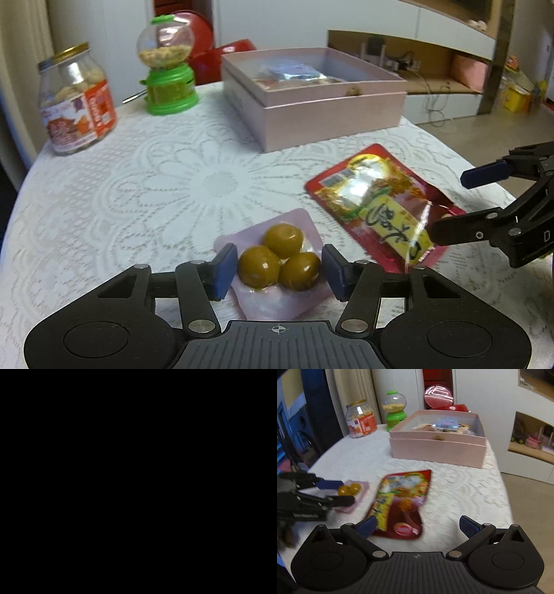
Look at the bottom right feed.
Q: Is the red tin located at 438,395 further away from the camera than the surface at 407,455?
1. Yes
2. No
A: 1. Yes
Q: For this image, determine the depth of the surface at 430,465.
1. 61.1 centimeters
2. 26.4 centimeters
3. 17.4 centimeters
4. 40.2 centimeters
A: 2. 26.4 centimeters
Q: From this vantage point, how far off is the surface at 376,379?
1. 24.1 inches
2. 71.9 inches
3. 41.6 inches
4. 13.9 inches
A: 1. 24.1 inches
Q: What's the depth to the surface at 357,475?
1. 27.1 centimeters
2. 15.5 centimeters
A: 1. 27.1 centimeters
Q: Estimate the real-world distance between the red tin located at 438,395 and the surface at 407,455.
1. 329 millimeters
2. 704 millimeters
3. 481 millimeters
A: 2. 704 millimeters
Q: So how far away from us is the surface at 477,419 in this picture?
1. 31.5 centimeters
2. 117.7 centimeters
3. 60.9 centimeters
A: 1. 31.5 centimeters
